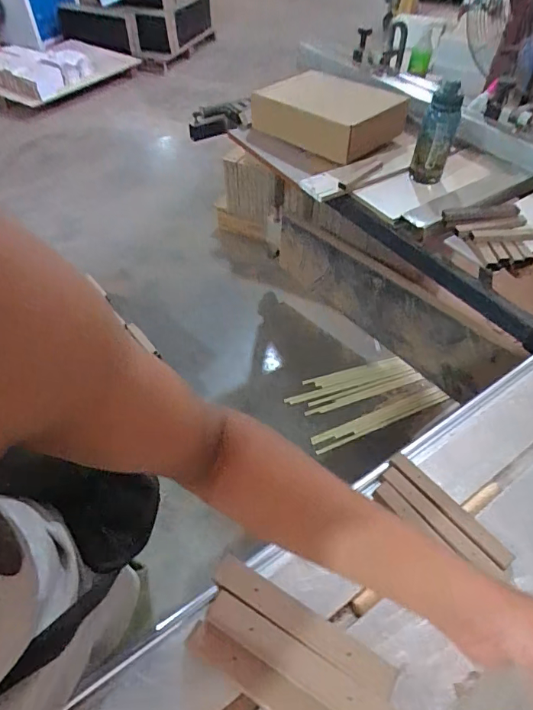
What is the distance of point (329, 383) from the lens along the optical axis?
172.3cm

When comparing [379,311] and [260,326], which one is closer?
[379,311]

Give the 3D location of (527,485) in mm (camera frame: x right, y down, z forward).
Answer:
(347, 173, 592)

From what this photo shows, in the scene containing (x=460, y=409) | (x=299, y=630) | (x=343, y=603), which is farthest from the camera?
(x=460, y=409)

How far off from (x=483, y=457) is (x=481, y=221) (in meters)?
0.588

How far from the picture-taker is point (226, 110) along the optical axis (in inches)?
55.33

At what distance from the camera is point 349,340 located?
5.999 feet

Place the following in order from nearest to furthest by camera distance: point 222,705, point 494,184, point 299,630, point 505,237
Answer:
point 299,630 → point 222,705 → point 505,237 → point 494,184

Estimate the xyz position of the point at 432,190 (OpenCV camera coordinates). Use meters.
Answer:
(0.426, -0.422, 1.137)

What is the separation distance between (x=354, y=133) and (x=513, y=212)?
0.421 metres

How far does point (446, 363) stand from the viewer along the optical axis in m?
1.562

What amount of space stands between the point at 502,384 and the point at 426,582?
51.5cm

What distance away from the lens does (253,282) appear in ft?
7.366

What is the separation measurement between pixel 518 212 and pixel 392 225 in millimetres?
271

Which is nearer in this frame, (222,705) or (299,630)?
(299,630)

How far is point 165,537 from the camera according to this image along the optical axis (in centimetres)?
137.9

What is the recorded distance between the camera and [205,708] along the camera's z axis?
435 mm

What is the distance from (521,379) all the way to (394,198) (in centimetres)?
60.8

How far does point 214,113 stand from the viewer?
1348 mm

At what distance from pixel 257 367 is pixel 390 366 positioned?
1.731ft

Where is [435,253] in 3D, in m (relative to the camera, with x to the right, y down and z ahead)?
(0.388, -0.232, 1.017)

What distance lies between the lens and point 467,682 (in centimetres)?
45.1

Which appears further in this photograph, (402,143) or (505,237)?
(402,143)
